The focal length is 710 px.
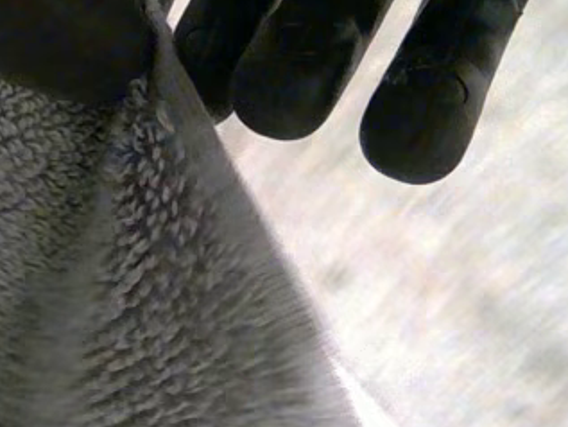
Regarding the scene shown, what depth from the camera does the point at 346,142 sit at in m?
0.70

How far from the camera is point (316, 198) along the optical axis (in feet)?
2.36

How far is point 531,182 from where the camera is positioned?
64.0 cm

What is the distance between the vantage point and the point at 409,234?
0.69 meters

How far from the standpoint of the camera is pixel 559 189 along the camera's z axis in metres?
0.63

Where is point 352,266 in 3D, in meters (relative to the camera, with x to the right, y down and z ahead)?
(0.065, 0.052, 0.716)

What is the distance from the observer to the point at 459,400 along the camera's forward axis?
0.70m

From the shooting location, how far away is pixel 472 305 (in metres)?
0.68

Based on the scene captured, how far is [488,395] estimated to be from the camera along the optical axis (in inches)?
27.07

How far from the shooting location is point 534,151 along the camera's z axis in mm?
635
